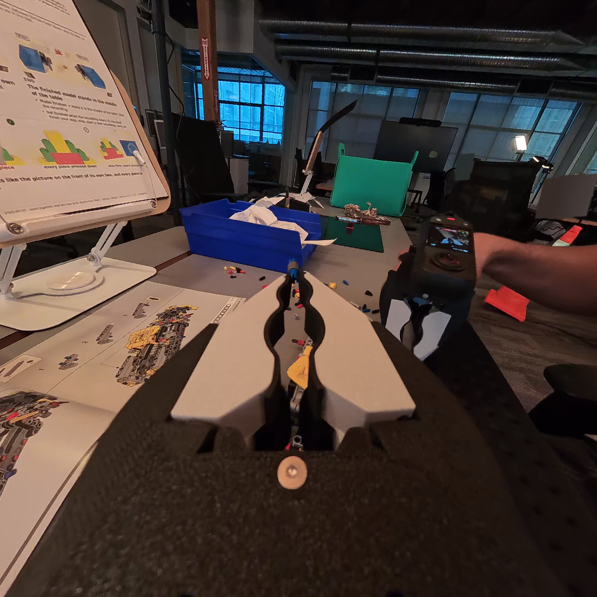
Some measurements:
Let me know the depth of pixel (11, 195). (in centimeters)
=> 27.3 cm
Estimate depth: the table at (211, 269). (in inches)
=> 21.4 in
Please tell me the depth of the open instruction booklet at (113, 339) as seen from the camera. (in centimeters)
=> 32.4 cm
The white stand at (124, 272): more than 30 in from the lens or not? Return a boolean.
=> false
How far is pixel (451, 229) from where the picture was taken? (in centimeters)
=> 24.3 cm
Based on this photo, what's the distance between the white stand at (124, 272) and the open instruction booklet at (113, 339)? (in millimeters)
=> 210 mm
